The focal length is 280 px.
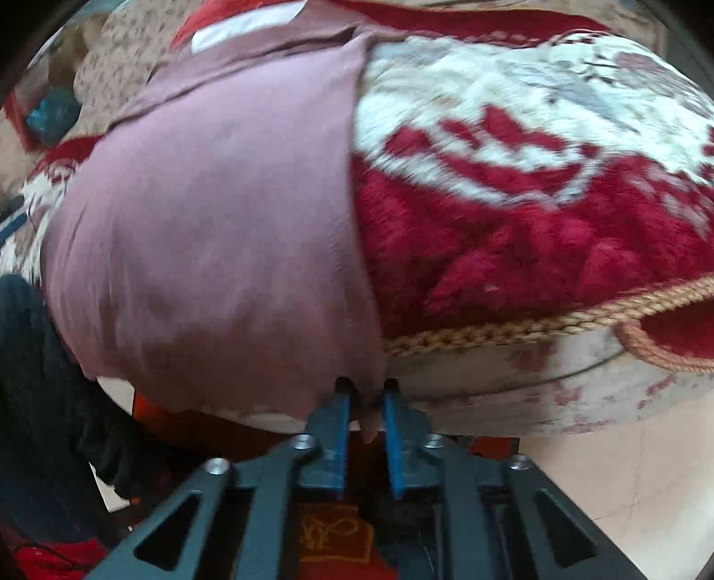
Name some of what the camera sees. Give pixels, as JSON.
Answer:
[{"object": "person", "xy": [33, 381]}]

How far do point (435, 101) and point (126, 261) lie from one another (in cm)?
19.1

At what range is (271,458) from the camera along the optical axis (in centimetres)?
6.5

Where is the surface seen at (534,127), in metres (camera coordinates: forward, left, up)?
(0.112, -0.097, 0.093)

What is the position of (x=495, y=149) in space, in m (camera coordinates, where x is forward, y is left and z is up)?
(0.107, -0.063, 0.067)

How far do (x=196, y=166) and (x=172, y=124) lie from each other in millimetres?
99

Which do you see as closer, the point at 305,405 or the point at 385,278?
the point at 385,278

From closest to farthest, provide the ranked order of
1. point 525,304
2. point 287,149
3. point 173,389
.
point 525,304
point 287,149
point 173,389

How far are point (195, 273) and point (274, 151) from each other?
6.6 centimetres

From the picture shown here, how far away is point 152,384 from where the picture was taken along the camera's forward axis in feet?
0.432

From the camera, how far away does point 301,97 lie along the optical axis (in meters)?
0.134

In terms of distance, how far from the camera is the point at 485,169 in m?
0.102

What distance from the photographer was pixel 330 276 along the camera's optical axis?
9.8 cm

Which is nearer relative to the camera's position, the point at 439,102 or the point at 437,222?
the point at 437,222

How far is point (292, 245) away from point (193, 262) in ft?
0.174

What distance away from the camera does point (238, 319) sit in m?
0.108

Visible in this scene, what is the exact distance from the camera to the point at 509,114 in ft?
0.384

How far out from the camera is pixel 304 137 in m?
0.115
